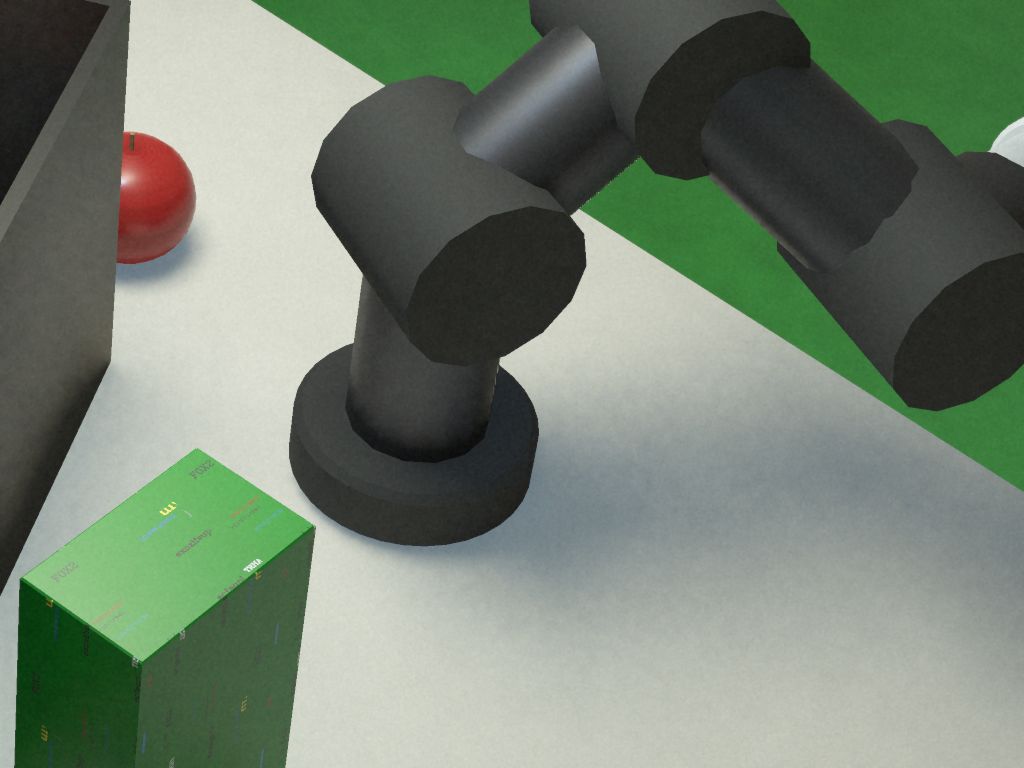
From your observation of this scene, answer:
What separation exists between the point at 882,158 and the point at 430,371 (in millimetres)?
228

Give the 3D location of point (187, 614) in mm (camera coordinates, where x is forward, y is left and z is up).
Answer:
(1084, 123, -87)

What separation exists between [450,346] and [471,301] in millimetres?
26

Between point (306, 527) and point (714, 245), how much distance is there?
1773 millimetres

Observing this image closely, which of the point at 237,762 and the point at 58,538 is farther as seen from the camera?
the point at 58,538

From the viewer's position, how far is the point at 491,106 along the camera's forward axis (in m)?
1.27

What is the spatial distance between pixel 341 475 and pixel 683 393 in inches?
8.37

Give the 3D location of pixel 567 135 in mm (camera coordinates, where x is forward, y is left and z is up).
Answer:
(1264, -24, 110)

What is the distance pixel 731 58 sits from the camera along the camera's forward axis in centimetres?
124.7

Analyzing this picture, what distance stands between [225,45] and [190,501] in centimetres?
56.5

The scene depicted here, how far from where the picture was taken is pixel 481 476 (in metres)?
1.36

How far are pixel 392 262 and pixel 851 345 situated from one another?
156.7cm

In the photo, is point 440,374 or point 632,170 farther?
point 632,170

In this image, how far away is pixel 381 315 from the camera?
4.305 ft

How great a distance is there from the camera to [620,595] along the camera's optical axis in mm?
1362

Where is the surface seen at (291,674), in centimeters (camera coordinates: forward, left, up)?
(118.2, 9.1, -12.0)

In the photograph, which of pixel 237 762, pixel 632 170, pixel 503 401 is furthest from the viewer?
pixel 632 170

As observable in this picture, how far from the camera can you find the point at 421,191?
1.26 metres

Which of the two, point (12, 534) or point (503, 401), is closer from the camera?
point (12, 534)

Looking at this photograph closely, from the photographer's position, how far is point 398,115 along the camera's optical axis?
1.29 m

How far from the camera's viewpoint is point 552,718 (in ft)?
4.27

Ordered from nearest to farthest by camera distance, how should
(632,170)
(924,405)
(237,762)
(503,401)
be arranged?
1. (237,762)
2. (924,405)
3. (503,401)
4. (632,170)

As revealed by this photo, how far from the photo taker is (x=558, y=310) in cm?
130.5
